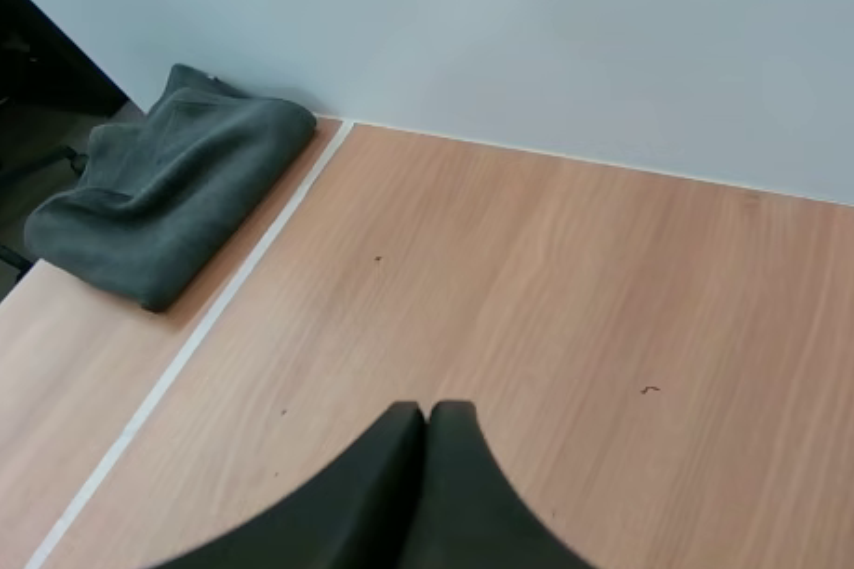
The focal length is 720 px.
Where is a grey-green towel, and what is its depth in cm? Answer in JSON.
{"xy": [168, 185], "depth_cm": 57.4}
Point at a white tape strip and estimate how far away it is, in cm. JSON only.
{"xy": [242, 272], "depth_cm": 54.0}
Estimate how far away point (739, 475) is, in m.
0.357
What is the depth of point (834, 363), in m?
0.377
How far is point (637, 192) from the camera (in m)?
0.481
